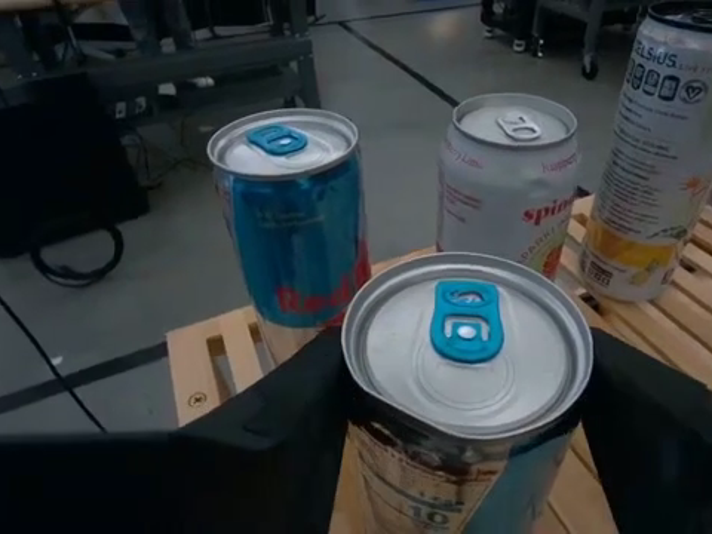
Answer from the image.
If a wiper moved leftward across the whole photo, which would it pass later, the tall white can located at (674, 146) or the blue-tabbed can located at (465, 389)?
The blue-tabbed can

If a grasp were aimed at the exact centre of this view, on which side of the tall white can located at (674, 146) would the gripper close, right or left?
Left

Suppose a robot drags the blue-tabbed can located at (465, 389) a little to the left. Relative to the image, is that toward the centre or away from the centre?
Toward the centre

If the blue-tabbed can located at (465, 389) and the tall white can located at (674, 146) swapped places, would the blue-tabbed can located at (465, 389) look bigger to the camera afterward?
No

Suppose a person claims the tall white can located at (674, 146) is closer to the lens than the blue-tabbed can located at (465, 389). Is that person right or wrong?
Wrong

